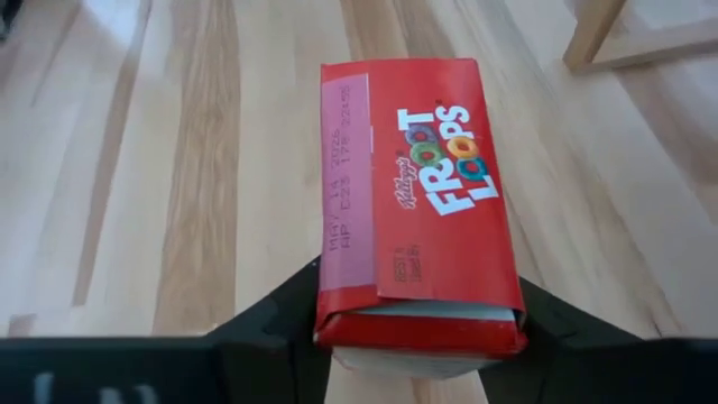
How much distance separates the camera from point <646, 86>? Roughly is fine. Reply in plain English.
Answer:
From the look of it, point <646, 86> is 241 mm from the camera.
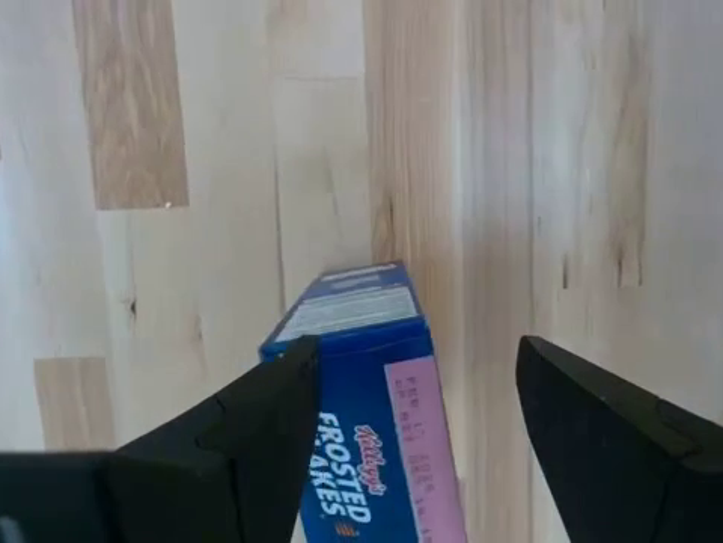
How much distance separates the camera from point <145, 125>? Roughly is fine. Reply in plain English.
Answer:
From the look of it, point <145, 125> is 232 mm from the camera.
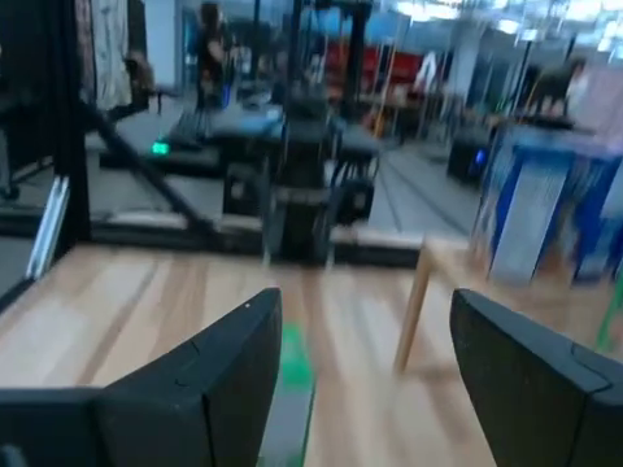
How much distance separates the camera from point <95, 125>? Roughly is fine. Reply in plain English.
Answer:
From the look of it, point <95, 125> is 647 mm from the camera.
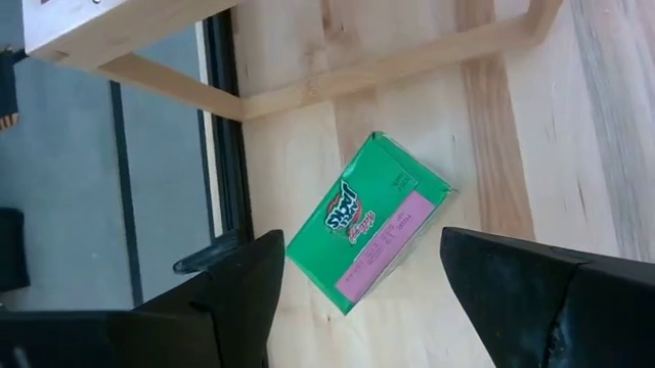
How much distance separates the camera from point <469, 69>? Roughly is fine. Reply in plain English.
Answer:
From the look of it, point <469, 69> is 254 mm from the camera.
